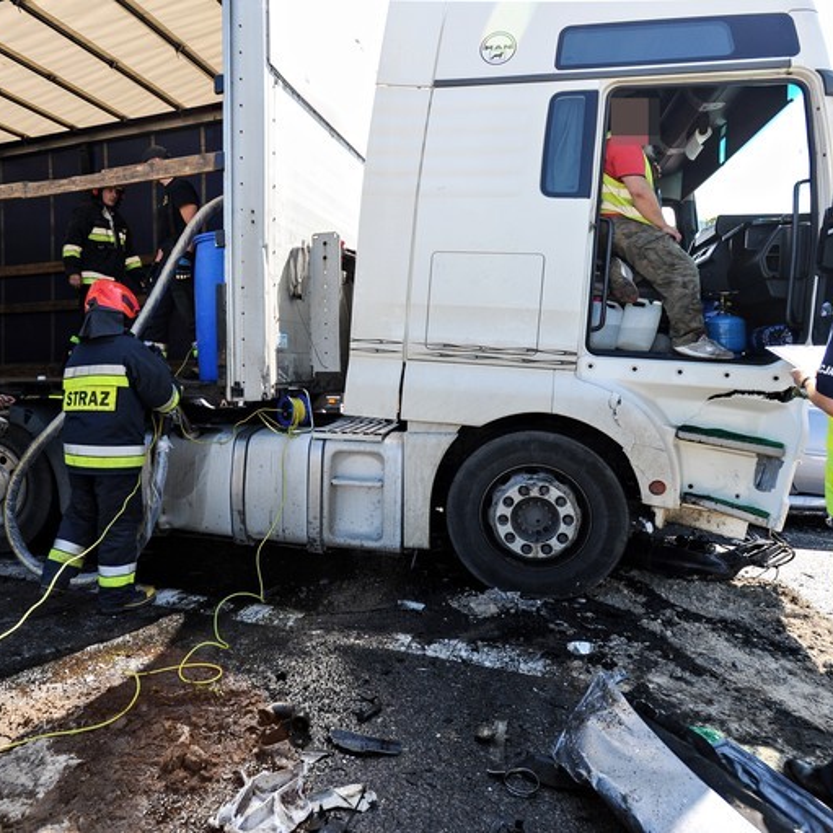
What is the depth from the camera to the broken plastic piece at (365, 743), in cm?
228.8
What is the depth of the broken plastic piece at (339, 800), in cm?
199.1
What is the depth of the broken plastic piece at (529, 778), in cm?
212.3
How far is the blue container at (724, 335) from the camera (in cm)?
322.3
